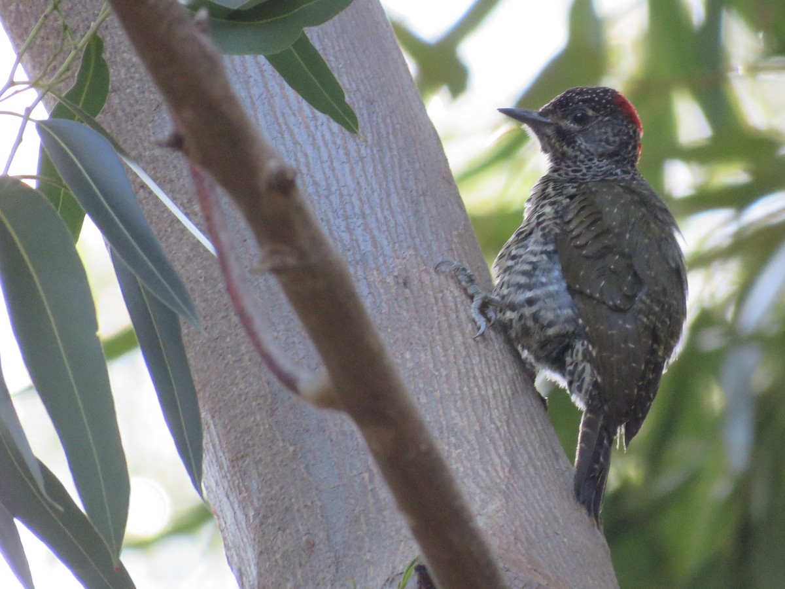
1. Which is nearest the camera out of the green leaf located at column 165, row 366 and point column 434, row 205?
The green leaf located at column 165, row 366
2. Point column 227, row 498 — depth? A rough figure will do.
About 24 inches
3. I'd like to know the distance between the green leaf located at column 165, row 366 and point column 227, row 498. A rough figure will do.
About 3 inches
